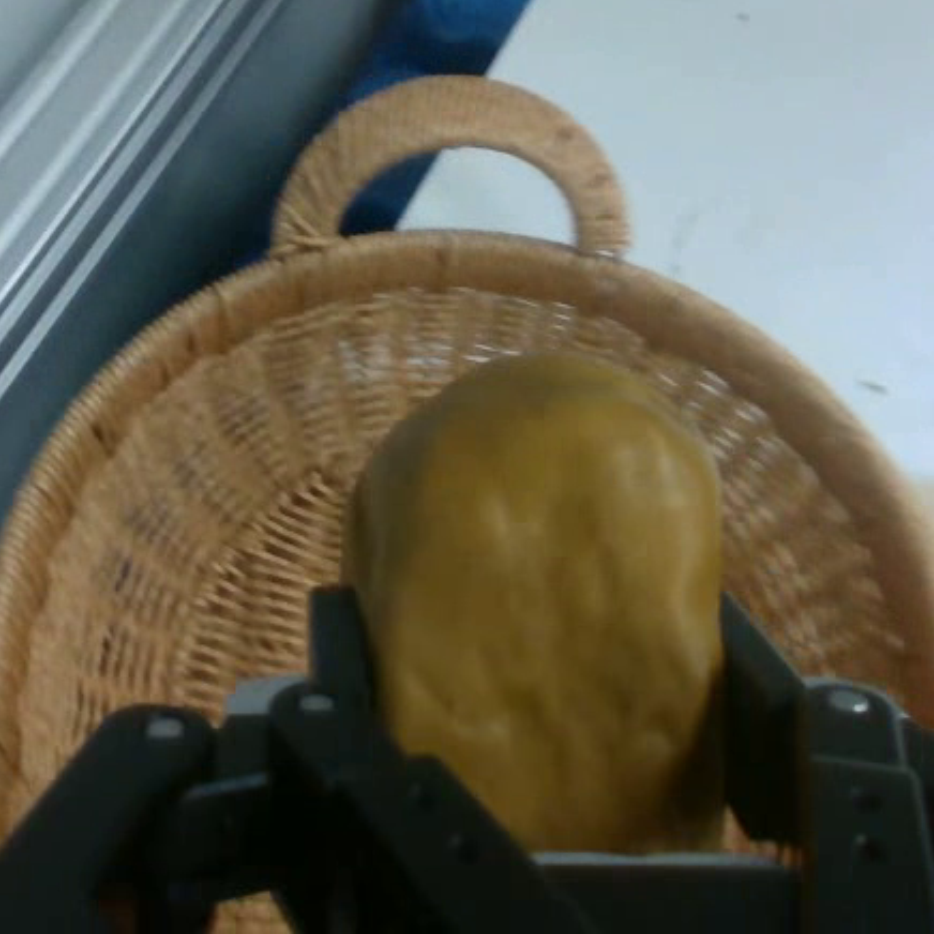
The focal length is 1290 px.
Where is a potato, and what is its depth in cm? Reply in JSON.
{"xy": [545, 592], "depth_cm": 15.2}
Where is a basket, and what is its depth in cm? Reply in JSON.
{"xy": [157, 530], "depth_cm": 40.6}
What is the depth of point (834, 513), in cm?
37.7
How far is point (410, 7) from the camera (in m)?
0.79
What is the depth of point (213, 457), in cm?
41.5
